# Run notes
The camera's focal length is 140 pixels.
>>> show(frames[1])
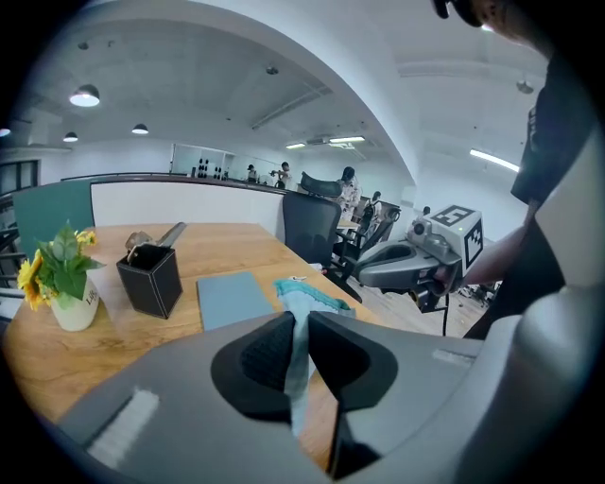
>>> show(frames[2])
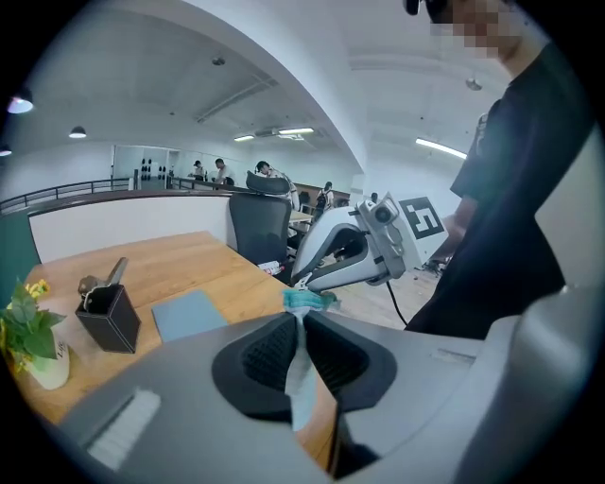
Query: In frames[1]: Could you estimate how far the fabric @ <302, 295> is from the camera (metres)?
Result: 0.11
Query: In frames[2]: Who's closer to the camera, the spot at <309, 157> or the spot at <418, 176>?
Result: spot at <418, 176>
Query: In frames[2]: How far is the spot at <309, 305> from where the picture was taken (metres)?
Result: 0.11
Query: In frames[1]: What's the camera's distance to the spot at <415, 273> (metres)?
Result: 0.14
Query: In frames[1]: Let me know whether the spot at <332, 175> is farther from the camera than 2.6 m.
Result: yes
